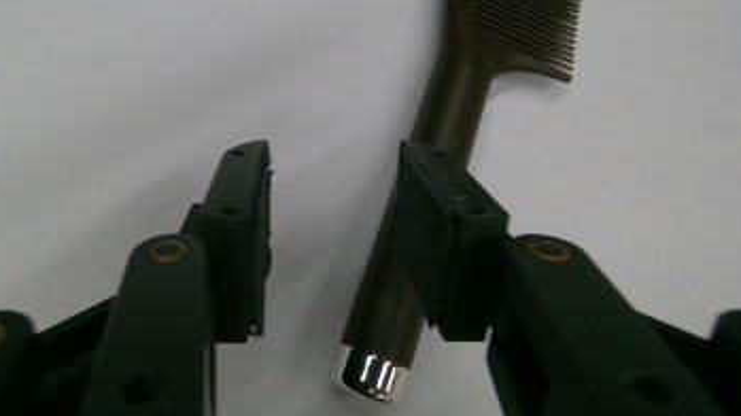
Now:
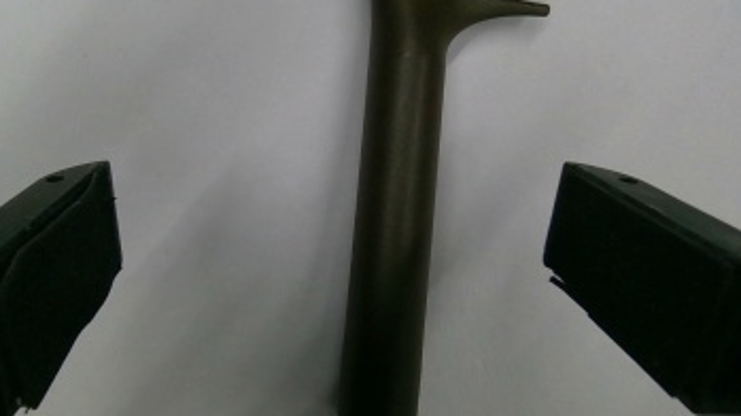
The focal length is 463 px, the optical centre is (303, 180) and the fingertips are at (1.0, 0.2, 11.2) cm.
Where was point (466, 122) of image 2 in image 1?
[494, 146]
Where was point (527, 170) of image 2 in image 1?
[535, 196]
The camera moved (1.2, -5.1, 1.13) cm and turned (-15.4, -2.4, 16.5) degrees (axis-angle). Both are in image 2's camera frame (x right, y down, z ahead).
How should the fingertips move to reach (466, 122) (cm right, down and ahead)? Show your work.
In image 1: (494, 146)
Lens distortion: small
With the camera's turn undone = (494, 146) rotated by (15.4, 2.4, -16.5) degrees = (494, -48)
Shift in y = -48 - 122 = -170 px
Pixels from centre = -48 - 180 = -228 px
Depth = (focal length * move down - pixels from centre * move ahead) / shift = (463 * (-5.1) - (-228) * 1.13) / (-170) = (-2361.3 - (-257.64)) / (-170) = -2103.66 / (-170) = 12.4 cm
Right of the camera = (x - centre x) * depth / focal length = (466 - 303) * 12.4 / 463 = 4.4 cm
Down from the camera = (y - centre y) * depth / focal length = (122 - 180) * 12.4 / 463 = -1.6 cm
From the fingertips = (right, down, depth) - fingertips = (4.4, -1.6, 12.4) - (1.0, 0.2, 11.2) = (3.4, -1.8, 1.2) cm
Between the fingers? no
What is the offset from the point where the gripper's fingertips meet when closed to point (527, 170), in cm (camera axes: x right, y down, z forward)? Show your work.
In image 1: (535, 196)
Lens distortion: small
With the camera's turn undone = (535, 196) rotated by (15.4, 2.4, -16.5) degrees = (548, -5)
Shift in y = -5 - 170 = -175 px
Pixels from centre = -5 - 180 = -185 px
Depth = (focal length * move down - pixels from centre * move ahead) / shift = (463 * (-5.1) - (-185) * 1.13) / (-175) = (-2361.3 - (-209.05)) / (-175) = -2152.25 / (-175) = 12.3 cm
Right of the camera = (x - centre x) * depth / focal length = (527 - 303) * 12.3 / 463 = 6.0 cm
Down from the camera = (y - centre y) * depth / focal length = (170 - 180) * 12.3 / 463 = -0.3 cm
From the fingertips = (right, down, depth) - fingertips = (6.0, -0.3, 12.3) - (1.0, 0.2, 11.2) = (5.0, -0.5, 1.1) cm
Between the fingers? no
